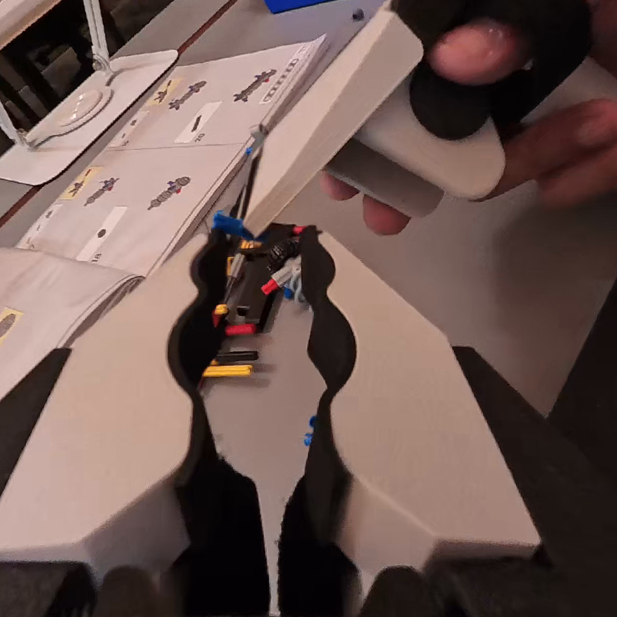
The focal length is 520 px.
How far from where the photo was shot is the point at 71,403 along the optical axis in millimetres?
81

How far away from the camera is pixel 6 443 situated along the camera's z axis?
74 mm

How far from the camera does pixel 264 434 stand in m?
0.23

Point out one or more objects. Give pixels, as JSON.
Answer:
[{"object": "pin", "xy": [227, 223]}]

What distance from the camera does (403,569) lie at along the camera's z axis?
6.2cm

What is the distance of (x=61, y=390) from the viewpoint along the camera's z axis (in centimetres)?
8.3

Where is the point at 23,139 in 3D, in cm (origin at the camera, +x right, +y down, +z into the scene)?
(-32.2, -19.0, 56.2)

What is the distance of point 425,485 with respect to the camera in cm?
7.3

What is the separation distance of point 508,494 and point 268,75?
43.4 centimetres

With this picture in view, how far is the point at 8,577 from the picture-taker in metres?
0.06

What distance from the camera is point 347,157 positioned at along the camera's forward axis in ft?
0.55

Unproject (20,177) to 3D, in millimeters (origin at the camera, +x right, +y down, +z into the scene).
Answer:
(-311, -141, 536)
